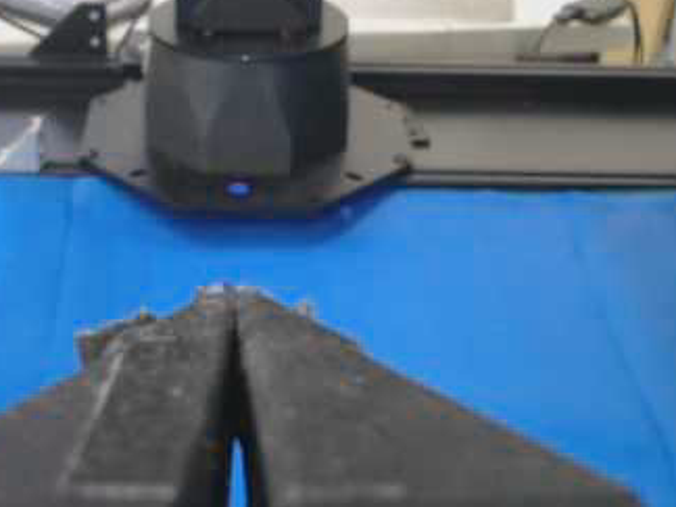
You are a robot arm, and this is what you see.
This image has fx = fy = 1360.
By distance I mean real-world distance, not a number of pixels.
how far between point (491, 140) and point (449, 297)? 21.2 centimetres or so.
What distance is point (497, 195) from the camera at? That's 81.0 centimetres.
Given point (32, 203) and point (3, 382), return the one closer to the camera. It's point (3, 382).
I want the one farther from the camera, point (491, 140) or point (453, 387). Point (491, 140) sits farther back.
